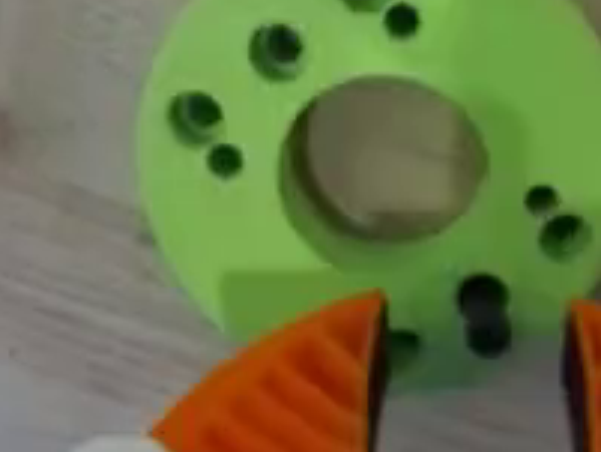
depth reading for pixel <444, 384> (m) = 0.213
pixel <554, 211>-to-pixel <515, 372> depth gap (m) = 0.033
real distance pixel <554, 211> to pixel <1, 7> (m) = 0.111
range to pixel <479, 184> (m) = 0.216
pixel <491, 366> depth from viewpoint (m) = 0.209
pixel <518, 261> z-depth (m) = 0.202
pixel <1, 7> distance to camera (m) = 0.220
